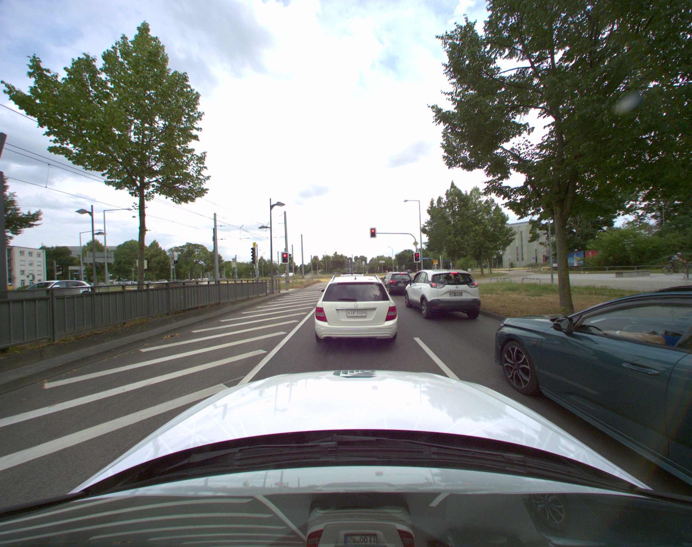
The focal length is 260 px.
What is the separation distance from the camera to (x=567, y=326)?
8.44ft

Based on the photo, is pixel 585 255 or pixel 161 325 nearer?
pixel 161 325

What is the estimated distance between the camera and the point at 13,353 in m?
3.99

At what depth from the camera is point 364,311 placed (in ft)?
16.1

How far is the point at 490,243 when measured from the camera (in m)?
36.0

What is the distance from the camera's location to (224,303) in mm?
10817

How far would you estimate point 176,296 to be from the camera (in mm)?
7806

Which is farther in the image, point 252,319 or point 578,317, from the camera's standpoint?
point 252,319

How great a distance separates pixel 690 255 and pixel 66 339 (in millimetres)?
53843

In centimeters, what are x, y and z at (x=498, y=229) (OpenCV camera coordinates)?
(2093, -590, 3670)

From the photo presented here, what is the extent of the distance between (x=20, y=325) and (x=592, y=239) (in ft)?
190

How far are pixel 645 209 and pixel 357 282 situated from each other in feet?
245

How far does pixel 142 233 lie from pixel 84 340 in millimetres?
3295

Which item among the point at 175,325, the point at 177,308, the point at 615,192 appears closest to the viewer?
the point at 175,325

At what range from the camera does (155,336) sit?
599 cm

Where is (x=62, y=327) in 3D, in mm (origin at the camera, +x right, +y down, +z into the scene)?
(-5304, 1016, 4763)

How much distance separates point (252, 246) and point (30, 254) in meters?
103

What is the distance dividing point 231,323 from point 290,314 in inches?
81.2

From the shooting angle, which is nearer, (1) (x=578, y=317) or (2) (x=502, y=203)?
(1) (x=578, y=317)

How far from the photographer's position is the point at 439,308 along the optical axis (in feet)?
25.6

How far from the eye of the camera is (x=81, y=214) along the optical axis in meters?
17.8

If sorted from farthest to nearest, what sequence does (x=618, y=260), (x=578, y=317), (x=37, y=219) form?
1. (x=618, y=260)
2. (x=37, y=219)
3. (x=578, y=317)

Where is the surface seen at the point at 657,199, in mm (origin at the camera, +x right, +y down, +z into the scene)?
(7752, -1801, 6551)
